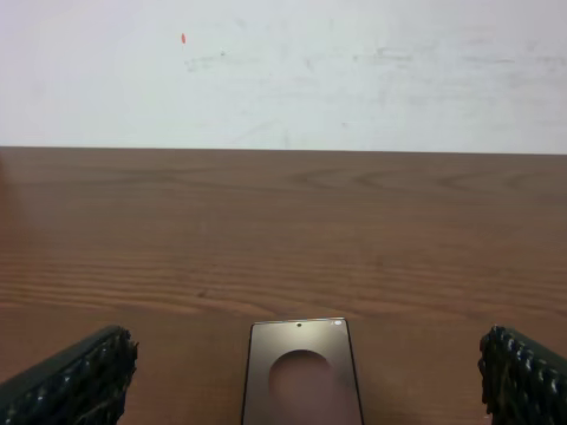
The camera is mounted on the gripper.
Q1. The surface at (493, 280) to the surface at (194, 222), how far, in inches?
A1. 12.4 inches.

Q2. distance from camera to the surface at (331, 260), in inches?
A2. 14.8 inches.

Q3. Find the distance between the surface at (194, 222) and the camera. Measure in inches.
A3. 17.4 inches.

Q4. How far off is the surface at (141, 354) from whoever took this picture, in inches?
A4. 11.6 inches.

